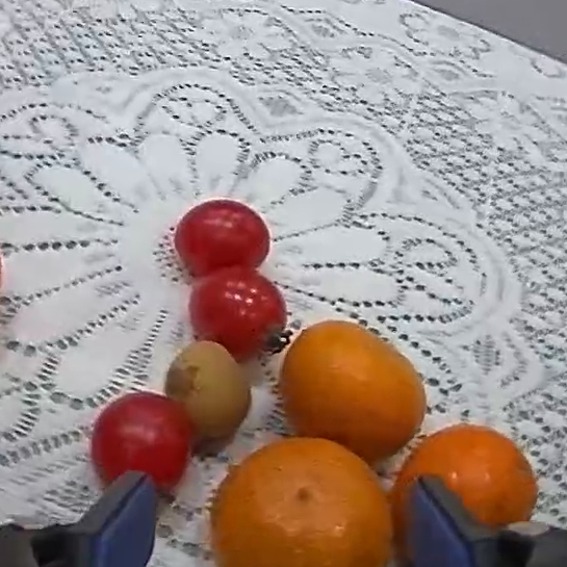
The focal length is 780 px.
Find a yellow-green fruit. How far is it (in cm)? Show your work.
Position in the image: (207, 383)
Endpoints: (183, 351), (238, 429)
Span in pixels = sqrt((238 - 183)^2 + (429 - 351)^2) = 95 px
Actual span ≈ 2.8 cm
Distance = focal length * actual span / span in pixels = 780 * 2.8 / 95 = 23.0 cm
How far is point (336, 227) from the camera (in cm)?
31.6
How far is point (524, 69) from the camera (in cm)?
46.6
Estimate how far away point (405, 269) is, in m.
0.309
